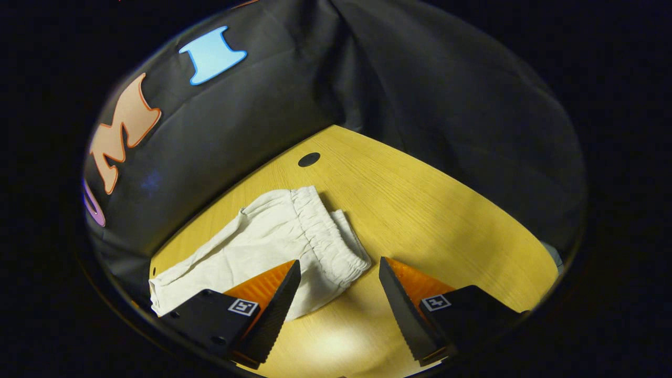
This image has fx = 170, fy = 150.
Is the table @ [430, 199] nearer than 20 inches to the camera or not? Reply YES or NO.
YES
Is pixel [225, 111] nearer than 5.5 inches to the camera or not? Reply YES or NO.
NO
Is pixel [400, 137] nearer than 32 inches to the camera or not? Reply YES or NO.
YES
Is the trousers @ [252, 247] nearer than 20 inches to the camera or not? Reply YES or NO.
YES
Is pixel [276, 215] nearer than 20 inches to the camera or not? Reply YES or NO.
YES
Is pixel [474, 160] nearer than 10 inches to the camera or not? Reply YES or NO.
NO
